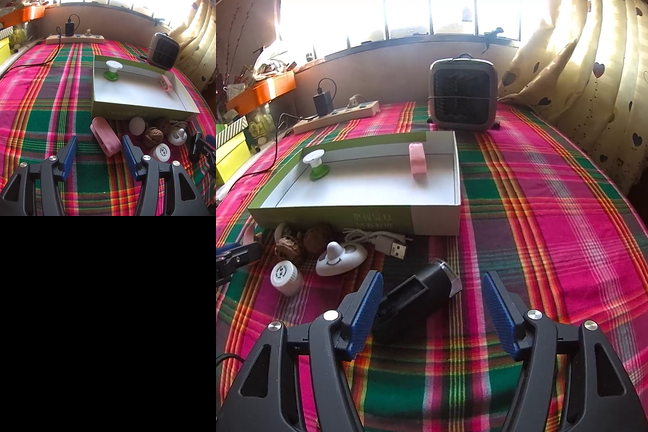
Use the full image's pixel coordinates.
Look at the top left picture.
Of the two, the pink clip located at (166, 83) and the pink case located at (107, 138), which is closest to the camera?

the pink case

What is the real-world size of the pink case located at (107, 138) at its longest, in m?

I'd put the pink case located at (107, 138) at 0.047 metres.

Distance of the pink case located at (107, 138) relative to the green-and-white box located at (141, 113), in m?

roughly 0.063 metres

Before I do anything, I need to know how wide the pink case located at (107, 138) is. (in m)

0.022 metres, roughly.

